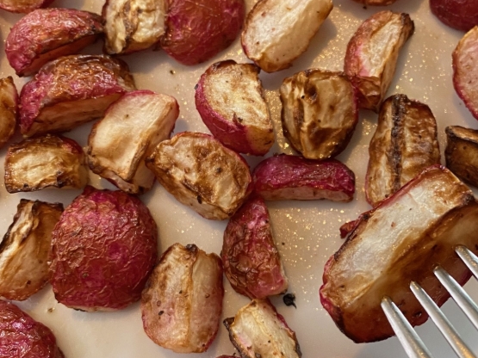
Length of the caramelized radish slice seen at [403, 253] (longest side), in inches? 1.3 in
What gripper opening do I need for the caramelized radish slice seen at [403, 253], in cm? 2.1 cm
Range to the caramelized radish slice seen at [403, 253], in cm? 14.9 cm
